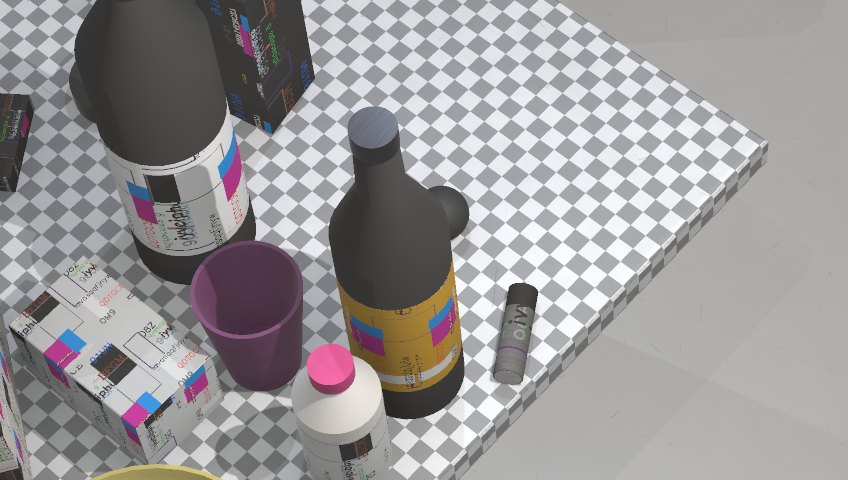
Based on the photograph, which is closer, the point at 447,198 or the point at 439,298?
the point at 439,298

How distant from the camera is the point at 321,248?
5.768 ft

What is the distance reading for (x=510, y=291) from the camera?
170.9cm

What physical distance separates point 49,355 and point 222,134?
190 millimetres

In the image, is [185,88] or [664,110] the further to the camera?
[664,110]

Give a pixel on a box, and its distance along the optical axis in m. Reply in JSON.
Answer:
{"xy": [117, 362], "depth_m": 1.646}

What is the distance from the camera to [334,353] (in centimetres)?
156.4

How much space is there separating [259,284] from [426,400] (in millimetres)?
141

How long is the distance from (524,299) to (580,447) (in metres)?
0.938

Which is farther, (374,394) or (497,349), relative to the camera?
(497,349)

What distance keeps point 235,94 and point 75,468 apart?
30.3 centimetres

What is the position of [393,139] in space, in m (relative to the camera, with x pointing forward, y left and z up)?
(1.441, 0.018, 0.059)

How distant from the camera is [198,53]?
61.40 inches

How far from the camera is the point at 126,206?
169.2 centimetres

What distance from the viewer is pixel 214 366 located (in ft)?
5.437

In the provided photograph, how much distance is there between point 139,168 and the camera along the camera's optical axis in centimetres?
162.3

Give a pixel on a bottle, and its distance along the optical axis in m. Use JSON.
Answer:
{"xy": [396, 274], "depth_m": 1.520}

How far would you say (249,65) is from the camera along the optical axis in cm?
174.4

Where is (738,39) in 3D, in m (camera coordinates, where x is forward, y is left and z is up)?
(2.879, -0.369, 0.235)
